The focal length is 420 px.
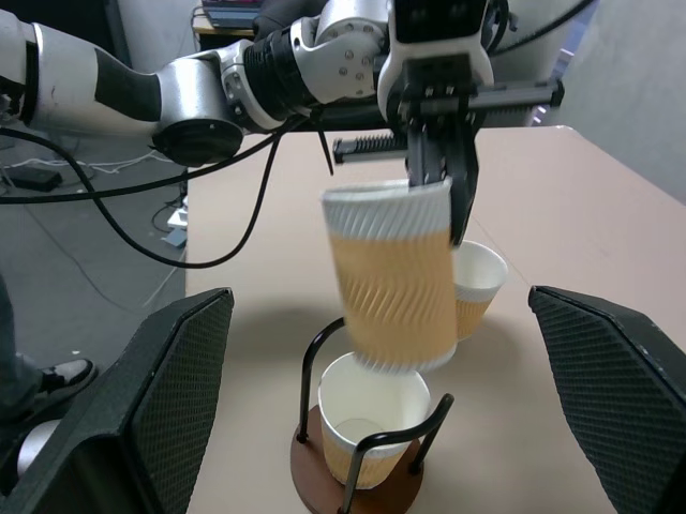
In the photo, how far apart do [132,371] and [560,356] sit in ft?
0.276

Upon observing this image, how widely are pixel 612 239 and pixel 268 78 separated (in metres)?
0.535

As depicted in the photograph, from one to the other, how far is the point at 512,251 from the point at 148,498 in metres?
0.552

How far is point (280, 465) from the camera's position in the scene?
0.320 meters

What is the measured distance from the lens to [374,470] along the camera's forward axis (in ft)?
0.874

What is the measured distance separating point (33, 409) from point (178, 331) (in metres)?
1.433

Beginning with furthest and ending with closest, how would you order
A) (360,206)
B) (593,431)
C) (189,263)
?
(189,263) > (360,206) > (593,431)

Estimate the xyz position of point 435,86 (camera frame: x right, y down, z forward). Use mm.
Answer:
(50, -88, 214)

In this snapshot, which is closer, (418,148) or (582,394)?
(582,394)

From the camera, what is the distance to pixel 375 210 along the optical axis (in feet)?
0.581

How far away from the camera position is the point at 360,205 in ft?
0.586

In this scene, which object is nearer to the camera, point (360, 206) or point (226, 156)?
point (360, 206)

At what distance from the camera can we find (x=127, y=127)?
0.312 meters

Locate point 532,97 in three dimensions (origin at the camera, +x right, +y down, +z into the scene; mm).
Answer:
(94, -78, 203)

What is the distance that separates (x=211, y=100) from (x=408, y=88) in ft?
0.576

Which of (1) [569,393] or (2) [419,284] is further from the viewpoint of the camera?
(2) [419,284]

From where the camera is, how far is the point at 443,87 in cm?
21.4

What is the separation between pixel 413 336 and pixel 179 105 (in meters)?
0.247

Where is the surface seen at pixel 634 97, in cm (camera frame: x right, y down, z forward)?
(62.2, -33.9, 87.9)

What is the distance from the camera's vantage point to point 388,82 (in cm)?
23.0

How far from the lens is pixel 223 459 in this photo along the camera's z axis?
0.319m

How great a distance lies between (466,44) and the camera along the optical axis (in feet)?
0.683

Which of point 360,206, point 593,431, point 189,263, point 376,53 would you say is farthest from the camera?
point 189,263
